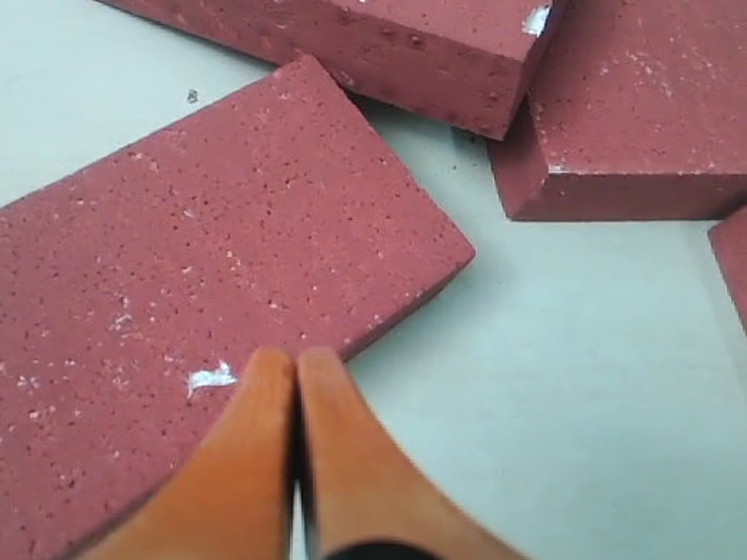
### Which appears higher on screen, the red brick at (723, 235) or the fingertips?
the red brick at (723, 235)

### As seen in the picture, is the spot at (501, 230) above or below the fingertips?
above

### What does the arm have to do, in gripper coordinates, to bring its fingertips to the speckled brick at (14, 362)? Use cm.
left: 9.6, down: 6.0 and forward: 10.9

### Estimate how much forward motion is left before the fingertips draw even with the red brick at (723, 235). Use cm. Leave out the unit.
23.6

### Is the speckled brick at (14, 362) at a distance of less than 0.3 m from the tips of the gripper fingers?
yes

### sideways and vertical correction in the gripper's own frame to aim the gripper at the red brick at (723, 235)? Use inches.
right: 8.7 and down: 2.5

